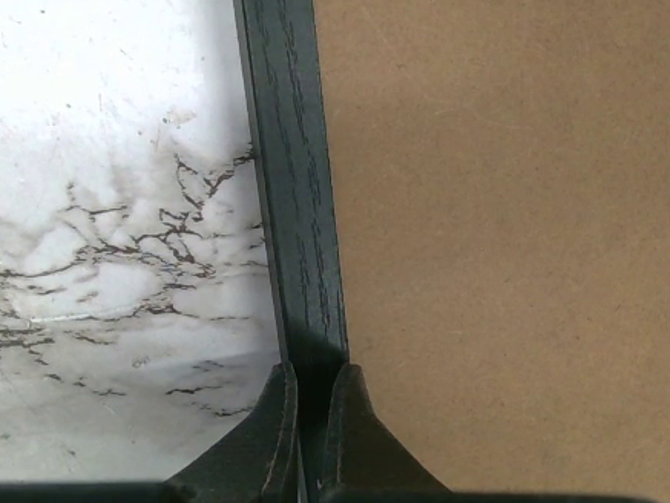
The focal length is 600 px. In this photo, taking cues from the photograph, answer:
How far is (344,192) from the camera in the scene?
149mm

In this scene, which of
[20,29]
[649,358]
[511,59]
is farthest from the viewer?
[649,358]

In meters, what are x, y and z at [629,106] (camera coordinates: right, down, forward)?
(0.079, -0.039, 0.162)

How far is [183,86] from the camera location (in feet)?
0.47

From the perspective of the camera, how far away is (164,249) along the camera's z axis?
0.15 metres

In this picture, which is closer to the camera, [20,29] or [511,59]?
[20,29]

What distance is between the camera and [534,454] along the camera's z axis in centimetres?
17.5

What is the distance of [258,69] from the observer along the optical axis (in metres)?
0.13

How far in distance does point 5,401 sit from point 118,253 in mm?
45

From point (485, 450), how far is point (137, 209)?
11.6cm

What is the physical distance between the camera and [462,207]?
0.15 meters

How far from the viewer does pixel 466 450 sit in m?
0.17

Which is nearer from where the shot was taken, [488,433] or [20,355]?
[20,355]

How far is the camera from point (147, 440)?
15.3 centimetres

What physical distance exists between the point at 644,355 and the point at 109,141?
160 mm

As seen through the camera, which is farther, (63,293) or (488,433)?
(488,433)

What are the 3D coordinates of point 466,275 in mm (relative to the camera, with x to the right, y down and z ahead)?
(35, 6, 159)

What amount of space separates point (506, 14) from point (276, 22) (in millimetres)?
58

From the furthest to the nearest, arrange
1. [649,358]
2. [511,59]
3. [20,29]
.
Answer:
[649,358] > [511,59] > [20,29]

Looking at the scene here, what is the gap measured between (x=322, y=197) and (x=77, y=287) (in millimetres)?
62

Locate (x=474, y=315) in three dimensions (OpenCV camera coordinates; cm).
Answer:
(3.8, 1.7, 16.1)

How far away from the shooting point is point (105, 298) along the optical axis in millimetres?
145

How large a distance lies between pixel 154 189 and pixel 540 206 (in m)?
0.10
